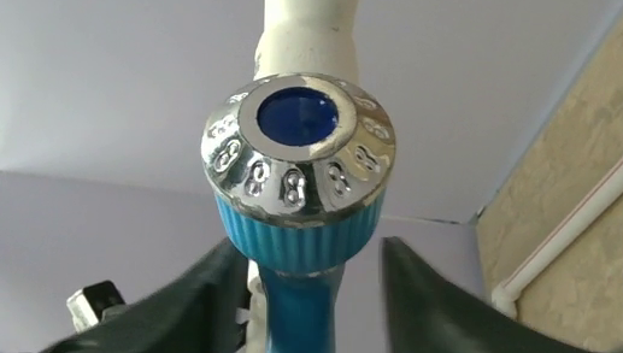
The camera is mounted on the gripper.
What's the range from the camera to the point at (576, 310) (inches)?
24.8 inches

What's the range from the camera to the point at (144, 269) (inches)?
35.3 inches

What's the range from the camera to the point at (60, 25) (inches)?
27.6 inches

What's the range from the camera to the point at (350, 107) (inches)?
3.9 inches

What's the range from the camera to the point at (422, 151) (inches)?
33.6 inches

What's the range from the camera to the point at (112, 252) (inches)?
35.8 inches

